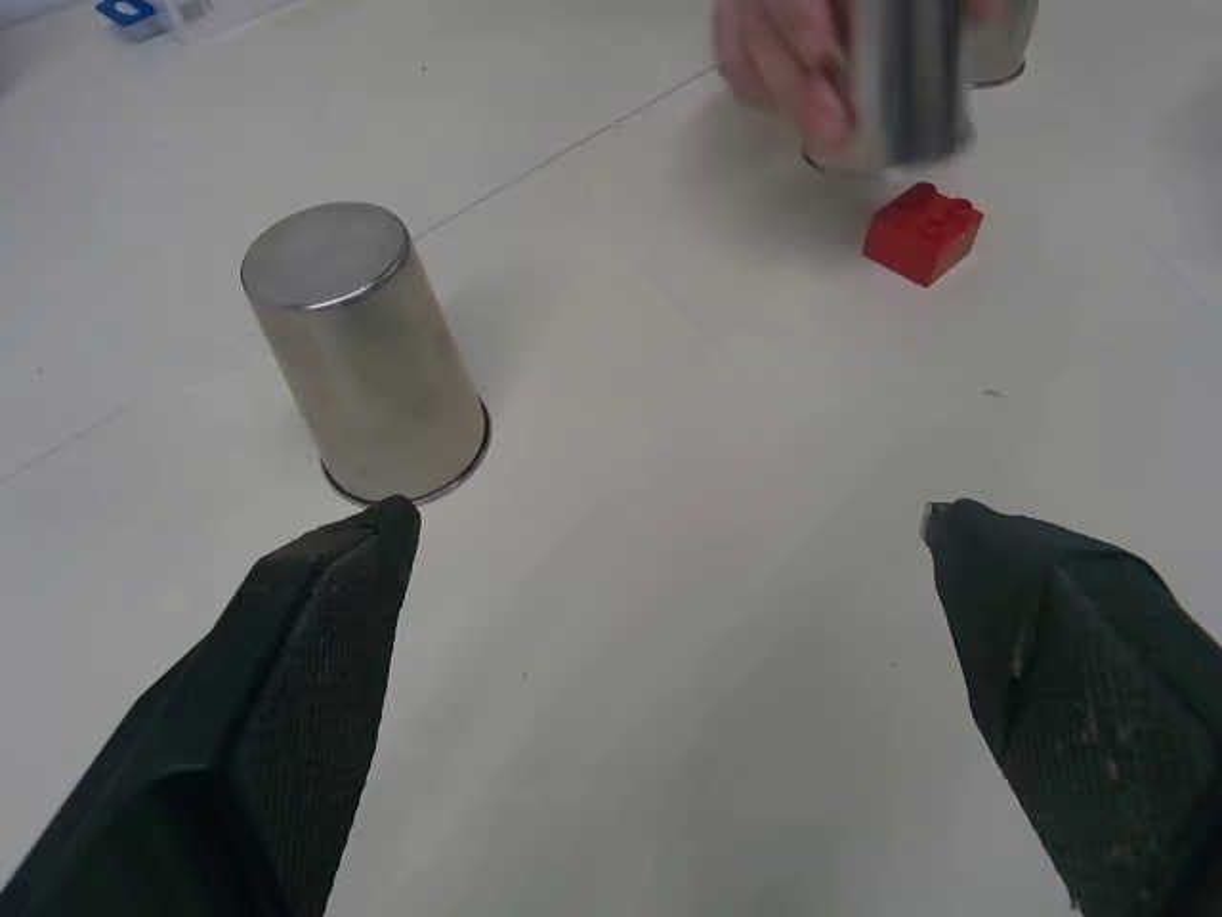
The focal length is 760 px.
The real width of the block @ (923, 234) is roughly 3.8 centimeters.
